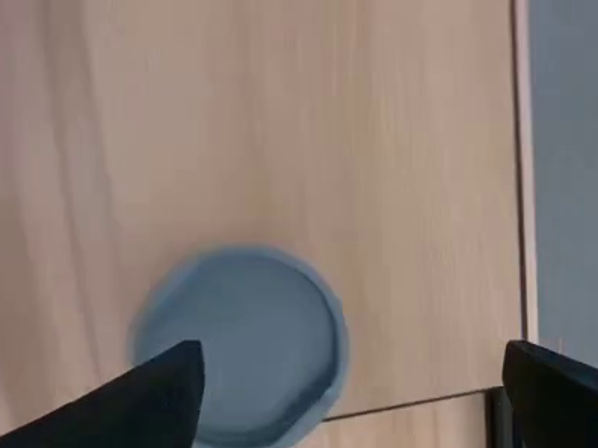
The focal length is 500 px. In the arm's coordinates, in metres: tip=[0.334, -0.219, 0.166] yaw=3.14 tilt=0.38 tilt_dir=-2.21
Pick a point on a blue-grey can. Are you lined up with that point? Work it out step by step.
Blue-grey can: pixel (239, 350)
Where the gripper would land: (318, 327)
Error right in the picture ~ -0.023 m
Error up in the picture ~ -0.007 m
Picture right, in the arm's axes = (cos(yaw), sin(yaw)) = (cos(3.14), sin(3.14)) = (-1.000, 0.002)
Picture up, in the arm's axes = (-sin(yaw), cos(yaw)) = (-0.002, -1.000)
Move = error right * picture right + error up * picture up = -0.023 * (-1.000, 0.002) + (-0.007) * (-0.002, -1.000) = (0.023, 0.007) m
New position = tip + move = (0.334, -0.219) + (0.023, 0.007) = (0.357, -0.212) m
Distance to move = sqrt(0.023**2 + 0.007**2) = 0.024 m
Lined up (within 0.02 m)? 0.024 >= 0.02, so no
